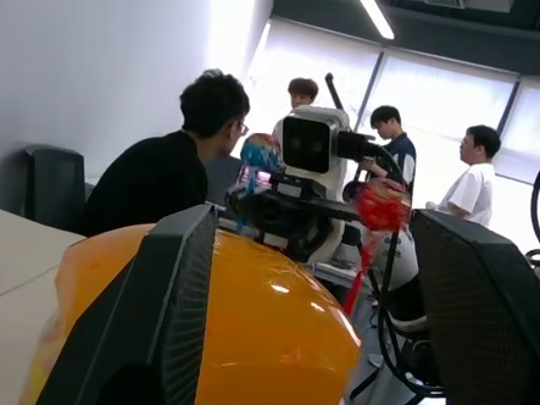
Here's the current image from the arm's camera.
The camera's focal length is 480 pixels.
<question>Give me the range from the camera to the spot at (445, 245). Answer in a sentence.</question>
<answer>The camera is 8.6 centimetres from the spot at (445, 245).</answer>
<question>Give me the direct distance from the spot at (188, 129) to the spot at (445, 245). Tell me briefly.</question>
<answer>Approximately 129.1 centimetres.</answer>
<question>The spot at (170, 305) — depth? Tell me briefly.</question>
<answer>Roughly 6.6 centimetres.</answer>
<question>i need the depth for the spot at (66, 262)
Tell me briefly.</question>
<answer>Close to 19.1 centimetres.</answer>
<question>Tell me how far into the scene the spot at (455, 240) sits, measured from the camera. Tell me briefly.</question>
<answer>Depth: 8.1 centimetres.</answer>
<question>Camera-to-spot at (499, 286) range? Tell me briefly.</question>
<answer>Looks like 6.8 centimetres.</answer>
<question>How far is the spot at (188, 129) from where the picture was taken? Tell me briefly.</question>
<answer>133.4 centimetres, roughly.</answer>
